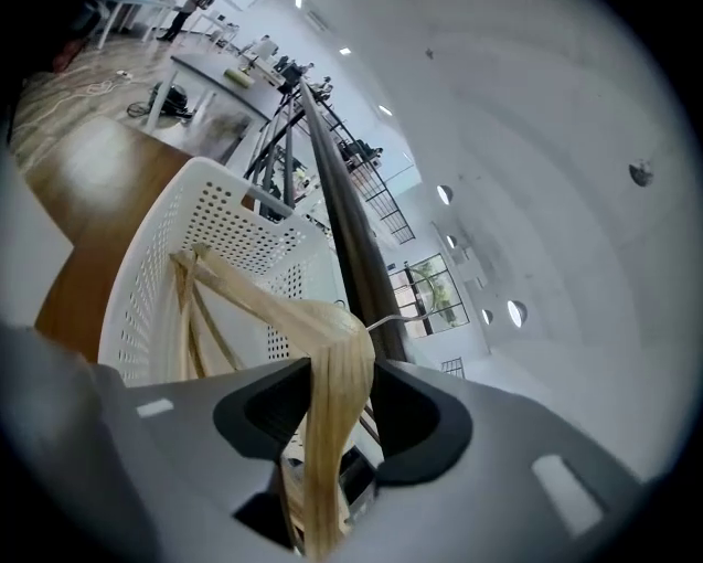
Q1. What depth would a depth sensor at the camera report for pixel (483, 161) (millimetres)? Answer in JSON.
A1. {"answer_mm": 2753}

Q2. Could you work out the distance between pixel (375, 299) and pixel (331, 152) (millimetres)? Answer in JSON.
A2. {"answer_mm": 470}

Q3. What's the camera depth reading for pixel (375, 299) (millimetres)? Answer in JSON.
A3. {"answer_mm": 265}

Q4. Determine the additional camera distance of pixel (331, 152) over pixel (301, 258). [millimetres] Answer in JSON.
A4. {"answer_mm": 97}

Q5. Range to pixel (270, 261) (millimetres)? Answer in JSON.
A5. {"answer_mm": 343}

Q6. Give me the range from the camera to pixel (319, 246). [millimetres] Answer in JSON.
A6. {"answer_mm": 328}

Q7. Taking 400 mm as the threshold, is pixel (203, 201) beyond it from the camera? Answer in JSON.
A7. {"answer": false}

